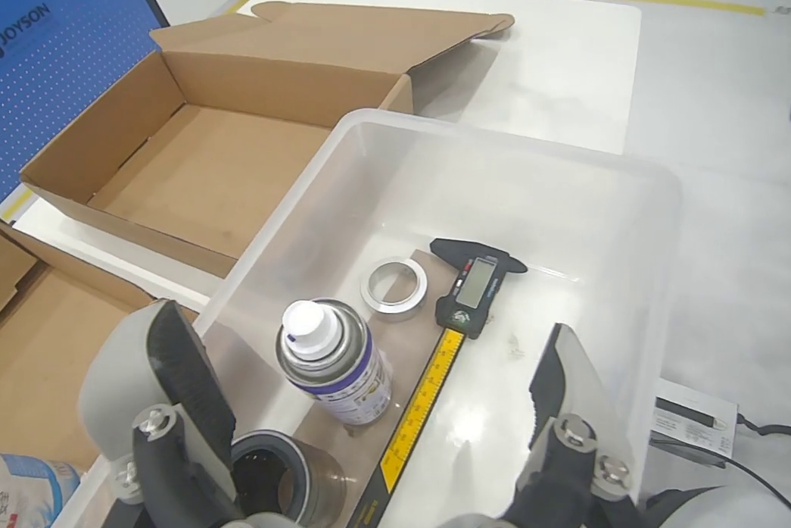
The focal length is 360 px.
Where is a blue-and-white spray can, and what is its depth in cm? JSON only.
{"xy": [337, 364], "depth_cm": 15.5}
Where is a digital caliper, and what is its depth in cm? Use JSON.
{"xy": [445, 360], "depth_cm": 23.7}
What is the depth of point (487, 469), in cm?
21.2
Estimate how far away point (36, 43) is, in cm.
159.7
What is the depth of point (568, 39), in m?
0.403
